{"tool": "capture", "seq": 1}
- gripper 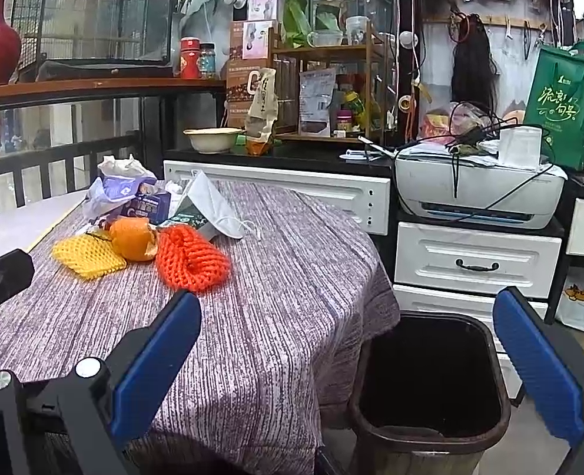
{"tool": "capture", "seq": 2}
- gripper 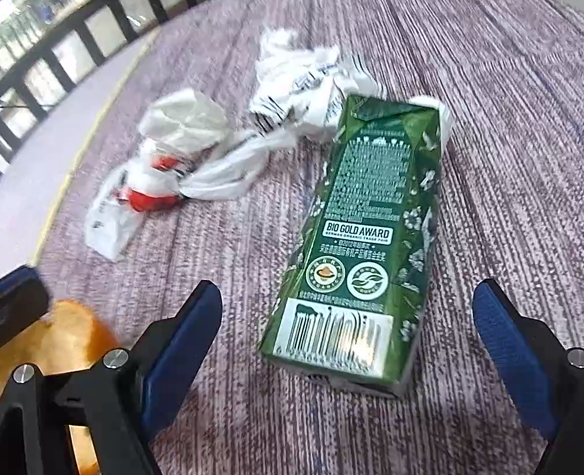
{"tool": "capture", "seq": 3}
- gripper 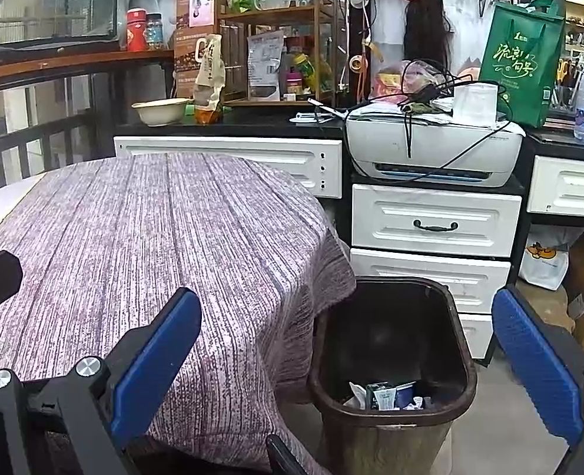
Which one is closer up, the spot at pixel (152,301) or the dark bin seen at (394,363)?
The spot at pixel (152,301) is in front.
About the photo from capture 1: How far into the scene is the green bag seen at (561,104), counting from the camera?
Roughly 26.8 inches from the viewpoint.
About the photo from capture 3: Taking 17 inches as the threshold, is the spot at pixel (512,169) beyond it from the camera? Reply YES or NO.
YES
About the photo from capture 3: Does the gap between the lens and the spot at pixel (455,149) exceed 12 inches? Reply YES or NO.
YES
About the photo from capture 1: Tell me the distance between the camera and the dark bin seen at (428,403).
Its depth is about 25.7 inches.
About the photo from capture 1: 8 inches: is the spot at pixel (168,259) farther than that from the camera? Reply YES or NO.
YES
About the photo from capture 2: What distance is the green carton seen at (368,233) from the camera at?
About 4.5 inches.
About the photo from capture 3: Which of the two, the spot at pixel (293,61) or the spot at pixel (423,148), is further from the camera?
That would be the spot at pixel (293,61).
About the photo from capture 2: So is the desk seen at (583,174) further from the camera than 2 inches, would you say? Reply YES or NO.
YES
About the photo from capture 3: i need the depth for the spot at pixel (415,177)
The depth is 31.6 inches.
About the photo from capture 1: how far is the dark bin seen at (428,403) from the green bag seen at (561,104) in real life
The distance is about 31.1 inches.
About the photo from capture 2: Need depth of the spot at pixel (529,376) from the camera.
It's 2.7 inches away.
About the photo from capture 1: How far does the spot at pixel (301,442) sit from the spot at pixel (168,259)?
The distance is about 9.2 inches.
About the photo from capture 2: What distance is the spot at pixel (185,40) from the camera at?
Maybe 15.5 inches.
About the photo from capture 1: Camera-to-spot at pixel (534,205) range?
About 27.1 inches.
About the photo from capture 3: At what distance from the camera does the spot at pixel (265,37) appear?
40.2 inches or so.
